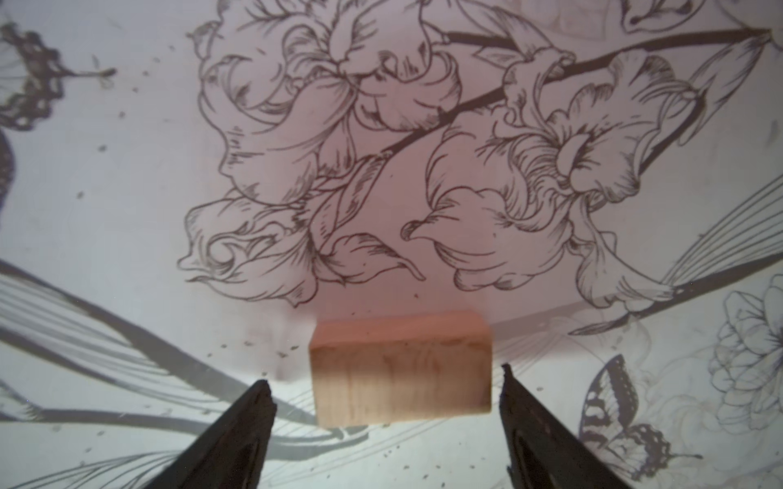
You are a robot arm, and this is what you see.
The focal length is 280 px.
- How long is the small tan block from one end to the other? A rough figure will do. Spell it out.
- six centimetres
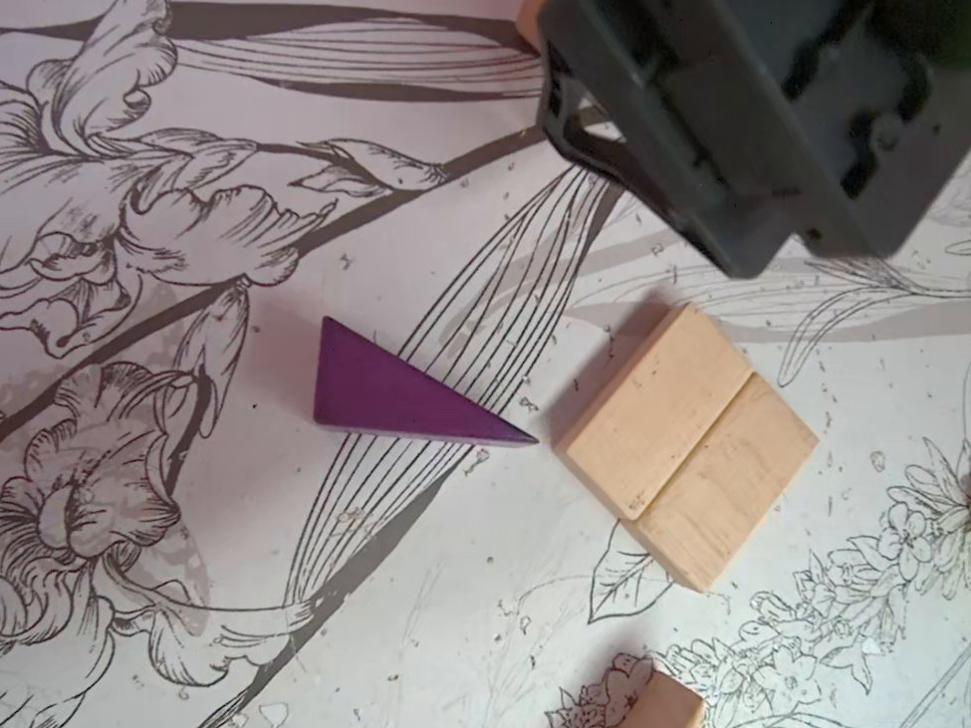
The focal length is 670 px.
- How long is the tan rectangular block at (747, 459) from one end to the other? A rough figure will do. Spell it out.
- six centimetres
